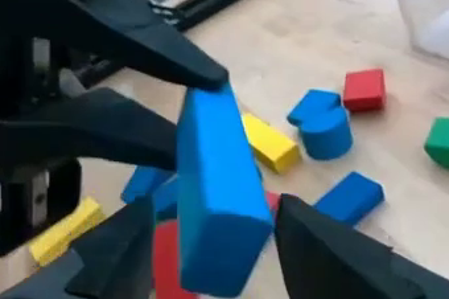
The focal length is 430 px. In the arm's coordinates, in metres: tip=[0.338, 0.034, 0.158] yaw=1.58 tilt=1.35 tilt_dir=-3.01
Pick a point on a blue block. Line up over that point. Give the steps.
Blue block: at (225, 220)
Where the gripper would land: (223, 210)
Error right in the picture ≈ 0.005 m
Error up in the picture ≈ -0.018 m
Picture right, in the arm's axes = (cos(yaw), sin(yaw)) = (cos(1.58), sin(1.58)) = (-0.009, 1.000)
Picture up, in the arm's axes = (-sin(yaw), cos(yaw)) = (-1.000, -0.009)
Move = error right × picture right + error up × picture up = 0.005 × (-0.009, 1.000) + (-0.018) × (-1.000, -0.009) = (0.018, 0.005) m
New position = tip + move = (0.338, 0.034) + (0.018, 0.005) = (0.356, 0.039) m
Length of the move = √(0.018² + 0.005²) = 0.019 m
Lined up before moving (within 0.02 m)? 0.019 < 0.02, so yes
